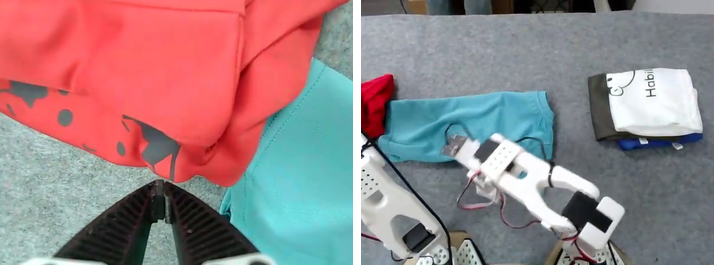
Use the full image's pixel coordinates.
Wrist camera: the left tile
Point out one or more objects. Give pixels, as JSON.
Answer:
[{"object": "red shirt", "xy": [139, 71]}]

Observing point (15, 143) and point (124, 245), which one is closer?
point (124, 245)

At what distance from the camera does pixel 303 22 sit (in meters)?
0.120

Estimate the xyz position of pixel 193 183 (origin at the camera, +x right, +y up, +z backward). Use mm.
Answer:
(12, -36, -186)

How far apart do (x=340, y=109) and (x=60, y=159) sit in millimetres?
180

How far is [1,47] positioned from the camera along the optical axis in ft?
0.430

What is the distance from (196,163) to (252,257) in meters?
0.062

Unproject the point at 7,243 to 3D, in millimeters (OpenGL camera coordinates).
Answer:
(-131, -86, -204)

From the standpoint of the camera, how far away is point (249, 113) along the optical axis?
0.408ft

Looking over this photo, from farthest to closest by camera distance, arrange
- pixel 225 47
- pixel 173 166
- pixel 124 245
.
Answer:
pixel 173 166
pixel 225 47
pixel 124 245

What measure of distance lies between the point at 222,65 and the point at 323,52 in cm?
8.0

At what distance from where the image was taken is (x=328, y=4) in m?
0.118

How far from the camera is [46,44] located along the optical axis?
13.0cm

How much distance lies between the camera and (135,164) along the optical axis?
15.9 centimetres

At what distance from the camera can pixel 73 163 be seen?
0.181m

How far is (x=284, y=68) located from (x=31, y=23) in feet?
0.397

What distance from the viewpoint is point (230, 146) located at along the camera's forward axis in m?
0.129

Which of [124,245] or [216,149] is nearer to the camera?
[124,245]
